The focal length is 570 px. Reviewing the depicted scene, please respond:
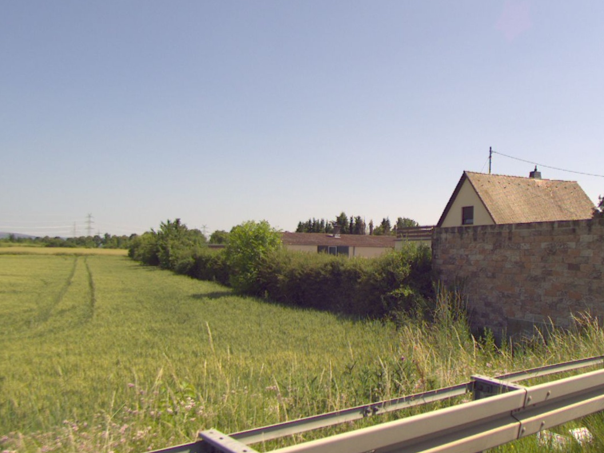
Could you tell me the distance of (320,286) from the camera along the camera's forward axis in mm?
23232

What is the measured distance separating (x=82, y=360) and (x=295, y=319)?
862 centimetres

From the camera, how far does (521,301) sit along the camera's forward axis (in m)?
13.8

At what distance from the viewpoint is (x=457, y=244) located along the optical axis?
645 inches

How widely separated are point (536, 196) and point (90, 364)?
3606cm

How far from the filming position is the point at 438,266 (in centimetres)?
1723

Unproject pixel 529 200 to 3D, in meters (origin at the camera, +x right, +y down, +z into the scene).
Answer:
(15.90, -1.74, 38.81)

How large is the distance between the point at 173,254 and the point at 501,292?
51.4m

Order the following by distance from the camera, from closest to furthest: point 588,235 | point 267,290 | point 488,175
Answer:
point 588,235, point 267,290, point 488,175

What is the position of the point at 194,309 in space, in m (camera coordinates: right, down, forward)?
(-4.33, 3.25, 23.18)

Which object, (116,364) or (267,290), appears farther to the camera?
(267,290)

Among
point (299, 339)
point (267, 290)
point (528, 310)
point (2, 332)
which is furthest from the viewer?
point (267, 290)

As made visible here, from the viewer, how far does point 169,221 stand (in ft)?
222

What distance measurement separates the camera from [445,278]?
16.9 meters

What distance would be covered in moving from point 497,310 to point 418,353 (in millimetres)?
4551

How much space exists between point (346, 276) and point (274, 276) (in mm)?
8225

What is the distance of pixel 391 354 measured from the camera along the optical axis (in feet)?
41.1

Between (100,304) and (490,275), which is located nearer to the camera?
(490,275)

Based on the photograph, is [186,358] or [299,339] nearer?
[186,358]

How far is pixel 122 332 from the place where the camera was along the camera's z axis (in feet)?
49.9

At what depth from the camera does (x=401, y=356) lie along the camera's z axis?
37.5 ft

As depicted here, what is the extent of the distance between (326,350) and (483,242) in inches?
228

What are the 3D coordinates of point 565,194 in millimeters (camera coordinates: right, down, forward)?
(19311, -2280, 40682)
